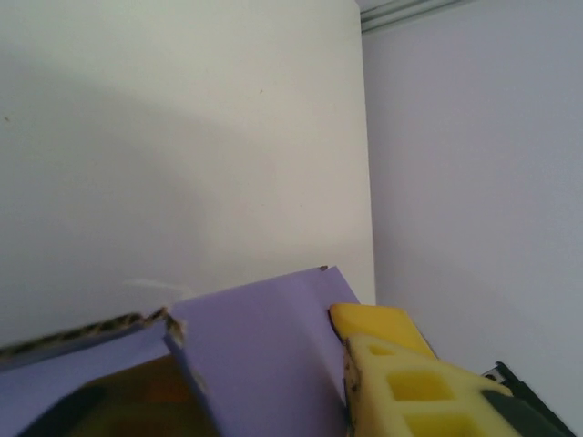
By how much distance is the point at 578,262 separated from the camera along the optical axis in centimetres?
54.2

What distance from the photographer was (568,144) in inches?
21.74

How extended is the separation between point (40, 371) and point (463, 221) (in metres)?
0.632

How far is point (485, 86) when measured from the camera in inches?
24.30

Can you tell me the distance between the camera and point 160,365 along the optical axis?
0.073 m

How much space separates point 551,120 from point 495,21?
19.9 cm

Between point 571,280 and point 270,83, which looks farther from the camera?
point 571,280

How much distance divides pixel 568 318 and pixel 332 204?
0.413 m

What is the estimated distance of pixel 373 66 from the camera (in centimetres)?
72.1

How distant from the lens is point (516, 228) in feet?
1.927

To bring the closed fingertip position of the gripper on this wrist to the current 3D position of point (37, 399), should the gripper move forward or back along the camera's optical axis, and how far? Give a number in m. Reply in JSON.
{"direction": "forward", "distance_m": 0.078}

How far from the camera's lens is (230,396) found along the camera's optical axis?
6.2 cm

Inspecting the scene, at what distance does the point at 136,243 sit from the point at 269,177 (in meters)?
0.174

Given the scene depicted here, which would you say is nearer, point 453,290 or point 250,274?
point 250,274

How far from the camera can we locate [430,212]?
660 millimetres

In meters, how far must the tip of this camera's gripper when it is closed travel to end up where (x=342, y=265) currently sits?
0.454

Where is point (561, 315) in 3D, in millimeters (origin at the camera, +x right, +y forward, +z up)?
(428, 554, -152)

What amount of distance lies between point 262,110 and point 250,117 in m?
0.027

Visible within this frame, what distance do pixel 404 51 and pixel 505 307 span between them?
19.79 inches

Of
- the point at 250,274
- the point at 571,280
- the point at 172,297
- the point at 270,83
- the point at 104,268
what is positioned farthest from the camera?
the point at 571,280

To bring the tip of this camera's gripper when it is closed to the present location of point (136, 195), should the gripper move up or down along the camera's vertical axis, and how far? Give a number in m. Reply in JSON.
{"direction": "up", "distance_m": 0.050}

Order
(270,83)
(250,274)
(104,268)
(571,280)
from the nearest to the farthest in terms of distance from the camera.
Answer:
(104,268) < (250,274) < (270,83) < (571,280)

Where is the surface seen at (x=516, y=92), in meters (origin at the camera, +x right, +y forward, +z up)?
(0.382, 0.593, 0.211)

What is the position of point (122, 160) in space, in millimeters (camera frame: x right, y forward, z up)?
(-106, 227, 37)

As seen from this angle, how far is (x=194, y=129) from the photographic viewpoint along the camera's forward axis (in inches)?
11.19

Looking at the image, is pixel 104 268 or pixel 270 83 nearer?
pixel 104 268

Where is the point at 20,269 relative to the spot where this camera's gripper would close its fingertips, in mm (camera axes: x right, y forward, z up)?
(-134, 81, 9)
